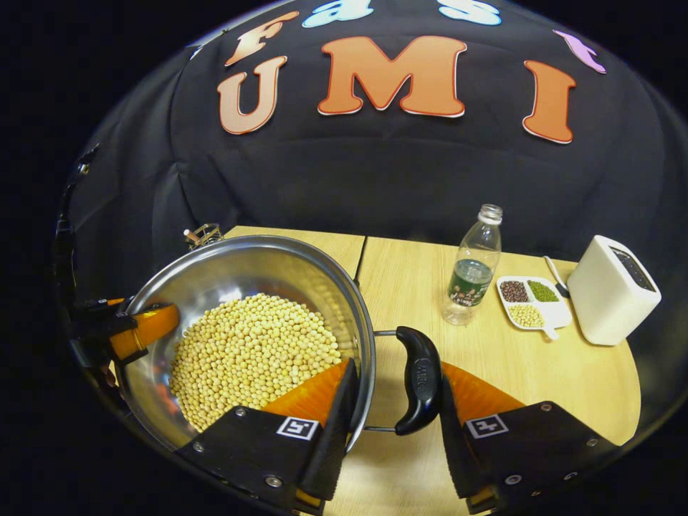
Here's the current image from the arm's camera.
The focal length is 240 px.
Quick one: depth of pixel <504, 118>, in m? -> I'd say 0.355 m.
how far away is the wooden table at pixel <560, 373> from the camera in this shot
(in m) -> Estimated at 0.196 m.
Give me the depth of pixel <515, 211>. (in m) -> I'd estimate 0.498 m.
Depth to pixel <499, 322>, please. (in m) -> The depth is 0.328 m.
From pixel <302, 122>, how far is the wooden table at pixel <560, 373>, in m? -> roughly 0.829 m
How far is pixel <478, 171> from me, looking through this camera, in m? -> Pixel <478, 171> sits about 0.477 m away.
Which is at a greater distance from the camera, pixel <474, 285> or pixel <543, 233>? -> Pixel <543, 233> is more distant.
how far apart pixel <504, 118> and pixel <474, 285>
(in m) -> Close to 0.483 m.
